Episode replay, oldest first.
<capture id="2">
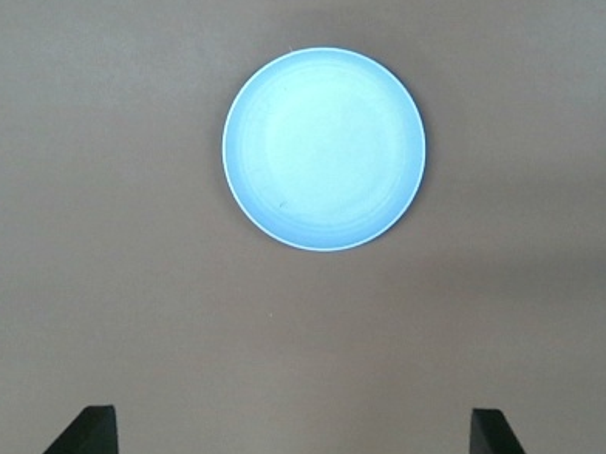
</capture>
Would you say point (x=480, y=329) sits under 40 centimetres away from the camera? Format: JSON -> {"answer": false}
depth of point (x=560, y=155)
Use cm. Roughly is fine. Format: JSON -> {"answer_cm": 59}
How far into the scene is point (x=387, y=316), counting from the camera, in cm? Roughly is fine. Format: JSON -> {"answer_cm": 64}
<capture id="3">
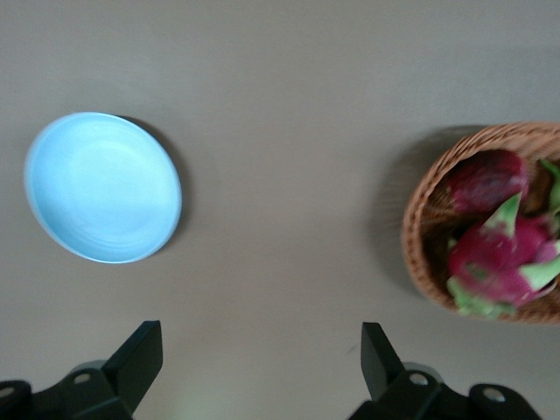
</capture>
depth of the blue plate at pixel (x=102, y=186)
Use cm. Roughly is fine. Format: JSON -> {"answer_cm": 45}
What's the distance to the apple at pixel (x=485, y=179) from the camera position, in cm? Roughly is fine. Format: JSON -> {"answer_cm": 37}
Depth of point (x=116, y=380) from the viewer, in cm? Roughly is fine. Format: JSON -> {"answer_cm": 11}
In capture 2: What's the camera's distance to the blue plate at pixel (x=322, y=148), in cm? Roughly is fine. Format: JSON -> {"answer_cm": 60}
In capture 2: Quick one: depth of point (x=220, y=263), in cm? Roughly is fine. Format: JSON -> {"answer_cm": 64}
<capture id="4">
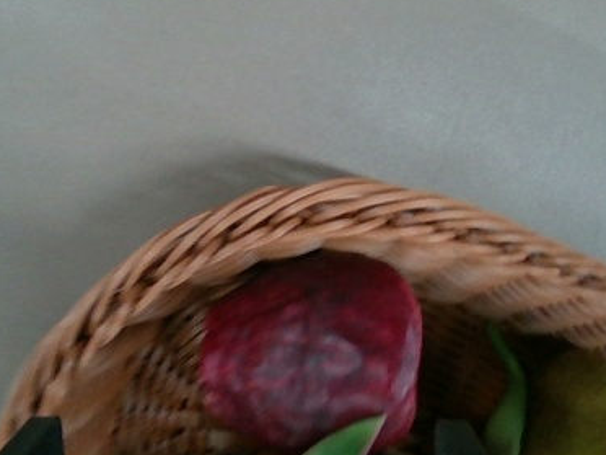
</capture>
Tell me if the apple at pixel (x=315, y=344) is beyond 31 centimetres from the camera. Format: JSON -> {"answer": false}
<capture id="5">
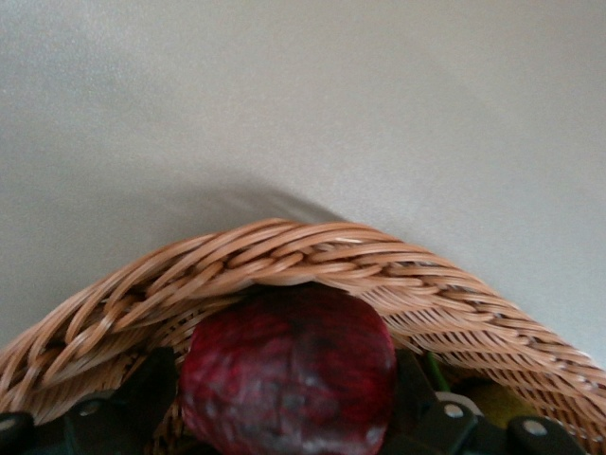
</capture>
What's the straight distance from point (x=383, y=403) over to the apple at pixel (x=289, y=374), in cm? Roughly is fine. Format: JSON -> {"answer_cm": 3}
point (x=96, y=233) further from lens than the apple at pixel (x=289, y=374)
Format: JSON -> {"answer": true}
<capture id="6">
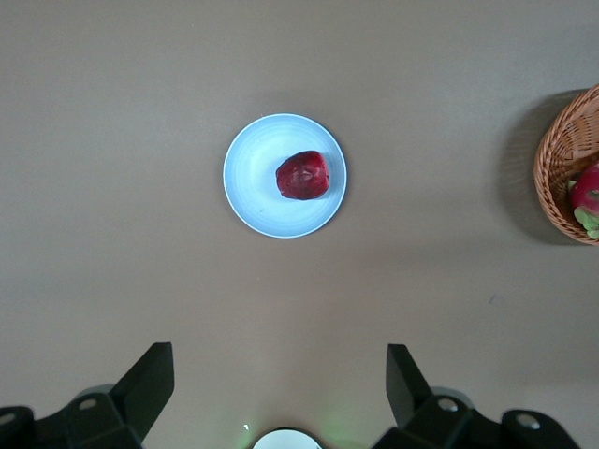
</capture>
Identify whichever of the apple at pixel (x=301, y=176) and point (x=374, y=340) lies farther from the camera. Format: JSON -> {"answer": "point (x=374, y=340)"}
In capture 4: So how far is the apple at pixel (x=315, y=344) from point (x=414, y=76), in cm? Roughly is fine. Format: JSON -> {"answer_cm": 13}
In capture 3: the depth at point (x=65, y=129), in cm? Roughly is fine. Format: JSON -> {"answer_cm": 42}
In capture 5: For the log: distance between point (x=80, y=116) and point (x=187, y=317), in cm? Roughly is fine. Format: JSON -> {"answer_cm": 10}
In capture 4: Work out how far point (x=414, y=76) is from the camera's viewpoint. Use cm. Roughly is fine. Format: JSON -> {"answer_cm": 27}
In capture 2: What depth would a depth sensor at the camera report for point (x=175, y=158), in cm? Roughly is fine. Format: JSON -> {"answer_cm": 62}
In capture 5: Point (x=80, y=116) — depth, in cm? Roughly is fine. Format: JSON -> {"answer_cm": 15}
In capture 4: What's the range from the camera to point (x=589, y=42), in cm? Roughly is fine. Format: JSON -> {"answer_cm": 28}
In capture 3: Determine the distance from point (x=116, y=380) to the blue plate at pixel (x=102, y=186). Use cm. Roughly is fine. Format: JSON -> {"answer_cm": 40}
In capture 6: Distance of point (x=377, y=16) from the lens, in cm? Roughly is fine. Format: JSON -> {"answer_cm": 55}
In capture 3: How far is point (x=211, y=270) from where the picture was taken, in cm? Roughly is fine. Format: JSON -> {"answer_cm": 49}
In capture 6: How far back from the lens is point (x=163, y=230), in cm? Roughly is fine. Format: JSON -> {"answer_cm": 63}
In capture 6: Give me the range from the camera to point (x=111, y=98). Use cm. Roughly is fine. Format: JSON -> {"answer_cm": 59}
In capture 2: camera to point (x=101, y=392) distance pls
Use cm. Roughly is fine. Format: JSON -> {"answer_cm": 68}
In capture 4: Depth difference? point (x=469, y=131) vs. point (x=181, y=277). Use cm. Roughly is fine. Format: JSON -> {"answer_cm": 8}
